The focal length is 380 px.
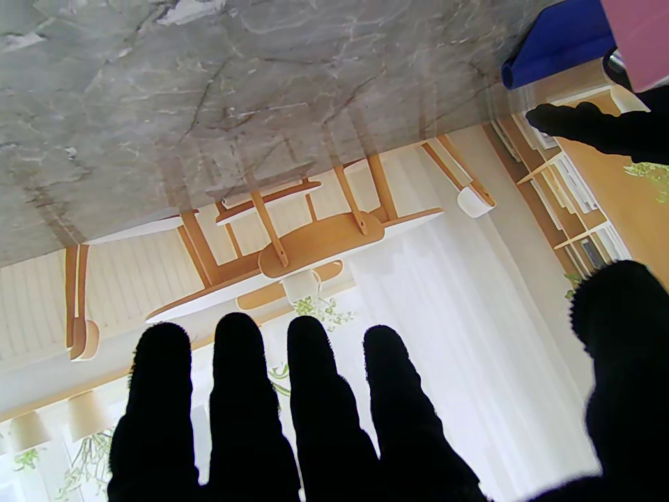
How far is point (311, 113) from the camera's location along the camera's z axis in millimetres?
332

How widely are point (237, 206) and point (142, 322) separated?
191 mm

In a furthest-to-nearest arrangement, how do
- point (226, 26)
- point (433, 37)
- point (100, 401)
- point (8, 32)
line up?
point (100, 401), point (433, 37), point (226, 26), point (8, 32)

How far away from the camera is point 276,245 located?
0.524 metres

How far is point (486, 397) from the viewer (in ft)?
1.545

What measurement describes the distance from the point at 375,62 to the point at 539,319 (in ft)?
1.345

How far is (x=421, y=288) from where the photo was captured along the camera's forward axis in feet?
1.672

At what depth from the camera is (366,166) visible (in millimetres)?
562

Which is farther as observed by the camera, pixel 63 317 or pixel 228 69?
pixel 63 317

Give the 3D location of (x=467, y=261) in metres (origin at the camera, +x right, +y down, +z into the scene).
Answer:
(0.187, 0.014, 0.524)

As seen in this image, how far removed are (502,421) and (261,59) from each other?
47.7 cm

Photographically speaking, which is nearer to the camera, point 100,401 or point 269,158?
point 269,158

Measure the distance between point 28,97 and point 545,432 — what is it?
0.580m

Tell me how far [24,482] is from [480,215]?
0.645 metres

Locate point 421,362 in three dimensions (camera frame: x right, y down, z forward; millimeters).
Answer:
(113, 143, 480)

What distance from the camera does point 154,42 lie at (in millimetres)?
184

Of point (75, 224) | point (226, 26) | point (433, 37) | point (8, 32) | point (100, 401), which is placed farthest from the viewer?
point (100, 401)

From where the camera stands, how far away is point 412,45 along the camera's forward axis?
272 mm

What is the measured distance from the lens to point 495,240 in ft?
1.755

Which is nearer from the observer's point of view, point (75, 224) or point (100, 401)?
point (75, 224)

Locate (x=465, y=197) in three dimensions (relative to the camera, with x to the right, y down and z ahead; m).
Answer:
(0.196, -0.079, 0.554)

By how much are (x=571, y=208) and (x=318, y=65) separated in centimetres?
48.2

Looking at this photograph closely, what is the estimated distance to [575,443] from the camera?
0.459 metres
